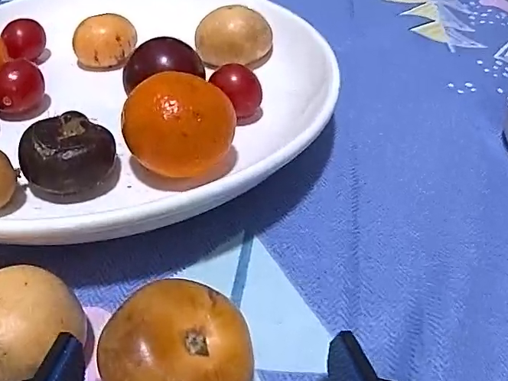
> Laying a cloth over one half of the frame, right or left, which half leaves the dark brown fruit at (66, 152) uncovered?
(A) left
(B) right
B
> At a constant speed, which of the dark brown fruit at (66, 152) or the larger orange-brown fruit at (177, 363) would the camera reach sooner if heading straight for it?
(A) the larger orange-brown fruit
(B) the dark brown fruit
A
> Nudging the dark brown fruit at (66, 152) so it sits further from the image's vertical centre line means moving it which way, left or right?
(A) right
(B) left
B
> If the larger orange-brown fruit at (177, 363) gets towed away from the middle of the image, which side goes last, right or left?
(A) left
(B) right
B
